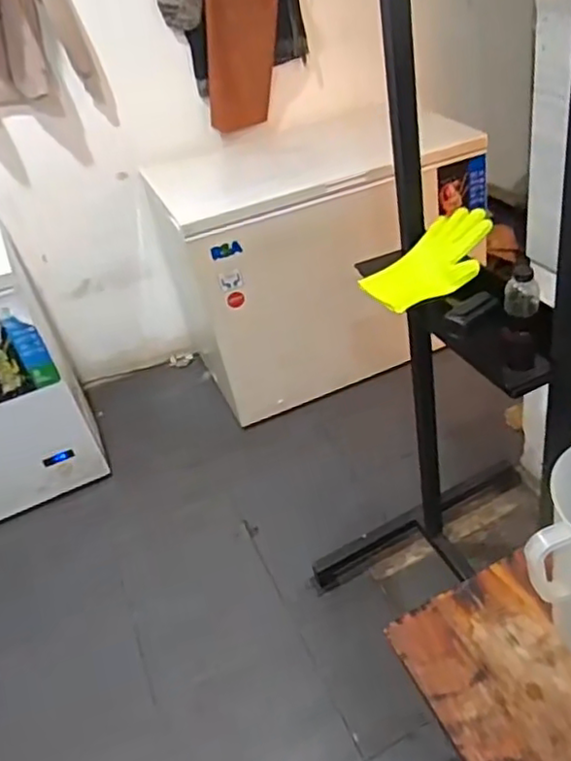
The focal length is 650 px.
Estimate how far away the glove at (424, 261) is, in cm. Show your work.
Edge pixels: (381, 305), (490, 219)
Actual size ≈ 25.7 cm
Size in the image = √((490 − 381)² + (305 − 219)²) = 139 px
Depth = focal length × actual size ÷ size in the image = 650 × 25.7 ÷ 139 = 120.2 cm
